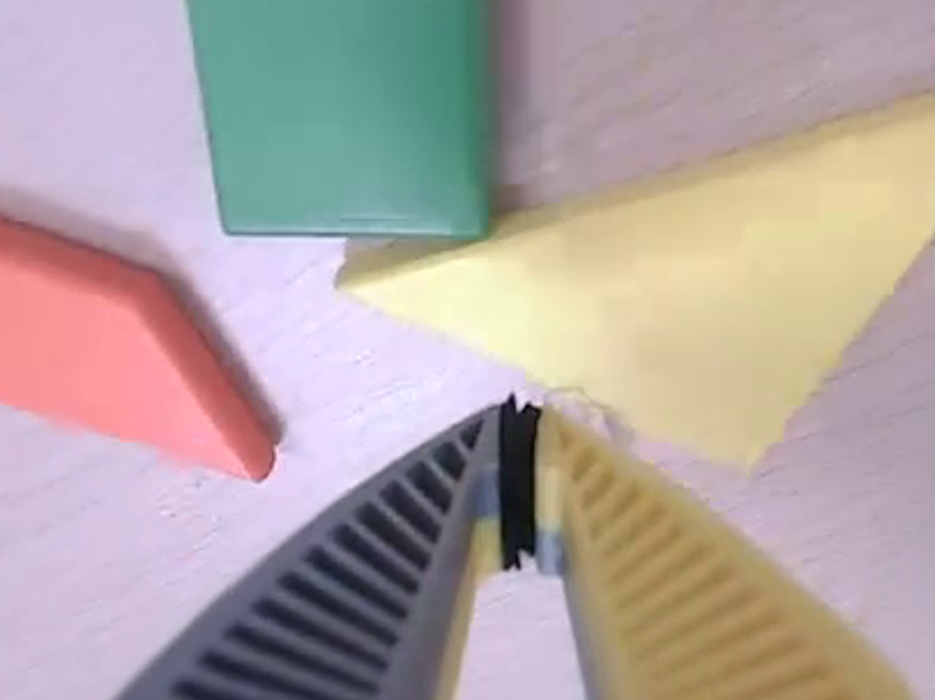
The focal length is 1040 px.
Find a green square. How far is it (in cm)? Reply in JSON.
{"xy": [341, 88], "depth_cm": 12.5}
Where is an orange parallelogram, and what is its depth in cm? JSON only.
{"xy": [58, 330], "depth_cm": 13.9}
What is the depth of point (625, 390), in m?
0.154
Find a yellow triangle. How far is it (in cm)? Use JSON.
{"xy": [715, 284], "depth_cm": 14.5}
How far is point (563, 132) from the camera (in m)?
0.133
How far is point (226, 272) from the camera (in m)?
0.145
